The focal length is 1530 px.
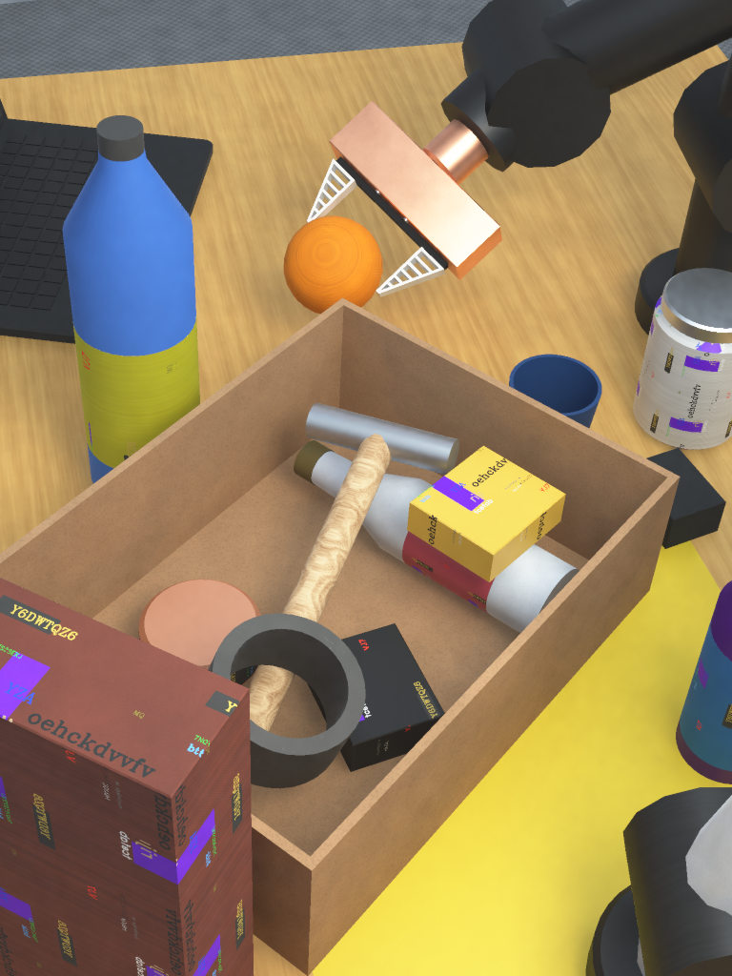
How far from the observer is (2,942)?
854 mm

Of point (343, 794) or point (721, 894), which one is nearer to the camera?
point (721, 894)

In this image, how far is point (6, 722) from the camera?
26.81 inches

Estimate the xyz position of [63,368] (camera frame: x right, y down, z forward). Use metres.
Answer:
(-0.255, -0.101, 1.293)

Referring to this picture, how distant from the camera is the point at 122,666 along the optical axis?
0.702 metres

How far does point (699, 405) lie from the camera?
47.81 inches

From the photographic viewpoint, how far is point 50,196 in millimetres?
1444

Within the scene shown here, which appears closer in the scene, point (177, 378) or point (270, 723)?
point (270, 723)

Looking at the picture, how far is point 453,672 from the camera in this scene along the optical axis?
3.541ft

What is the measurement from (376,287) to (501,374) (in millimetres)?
138

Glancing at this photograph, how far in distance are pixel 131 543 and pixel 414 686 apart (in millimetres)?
230

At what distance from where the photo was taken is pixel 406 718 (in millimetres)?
1011

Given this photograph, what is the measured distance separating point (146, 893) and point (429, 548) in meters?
0.430

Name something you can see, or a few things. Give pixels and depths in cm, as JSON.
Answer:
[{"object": "bottle", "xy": [131, 299], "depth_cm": 103.6}, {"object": "hammer", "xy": [345, 519], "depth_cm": 106.9}]

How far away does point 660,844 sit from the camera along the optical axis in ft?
2.785

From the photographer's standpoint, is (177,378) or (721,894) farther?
(177,378)

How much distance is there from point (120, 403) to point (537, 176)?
0.602m

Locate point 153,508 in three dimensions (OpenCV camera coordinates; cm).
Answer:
(-15.2, 1.5, 109.5)
